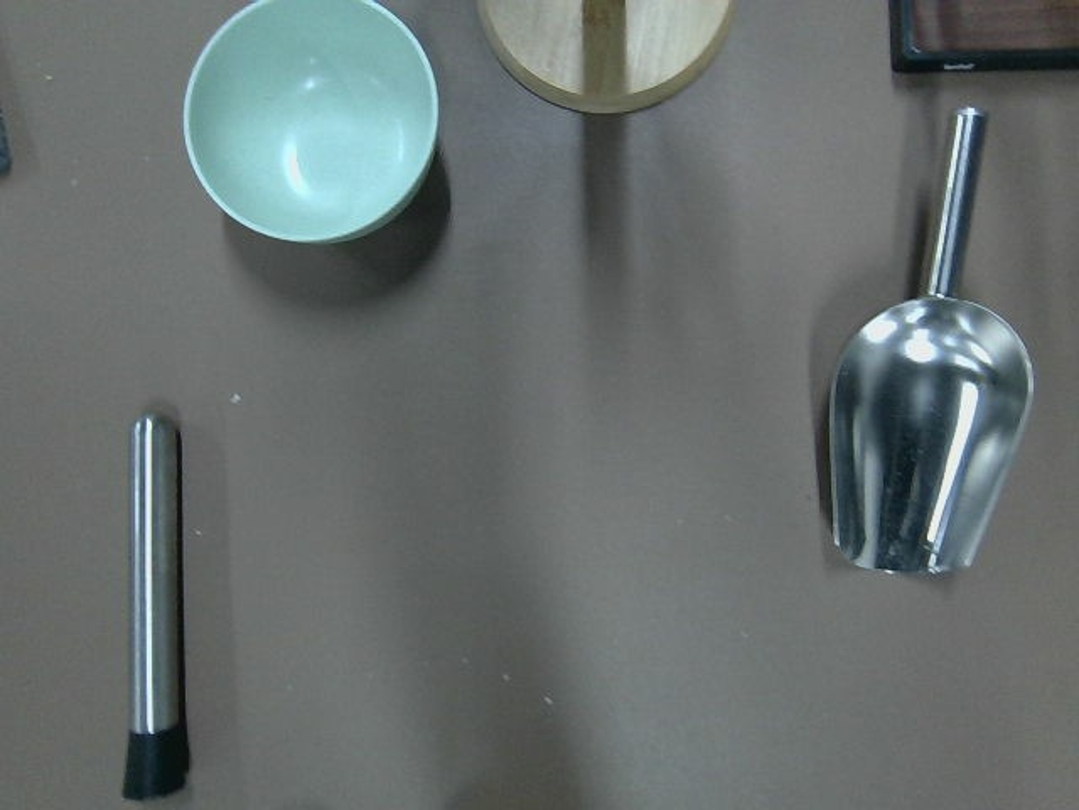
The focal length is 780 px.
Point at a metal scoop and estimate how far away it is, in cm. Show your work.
Position in the image: (934, 378)
Endpoints: (873, 320), (1032, 380)
Span in the image = sqrt((1032 - 873)^2 + (380 - 320)^2) = 170 px
True span: about 8.3 cm
Depth = focal length * true span / span in the image = 780 * 8.3 / 170 = 38.1 cm
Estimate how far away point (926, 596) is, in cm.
42.5
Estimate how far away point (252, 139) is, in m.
0.44
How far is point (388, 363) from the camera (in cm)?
45.0
